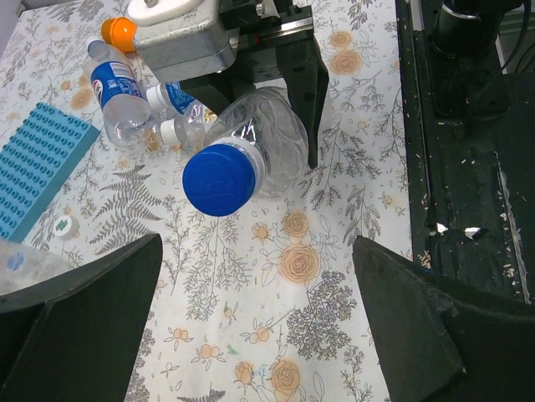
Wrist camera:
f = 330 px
i wonder if the blue cap is wider than 0.6 in
=> Yes
between the blue-and-white bottle label seen at x=112, y=79 and the blue cap which is further from camera
=> The blue-and-white bottle label
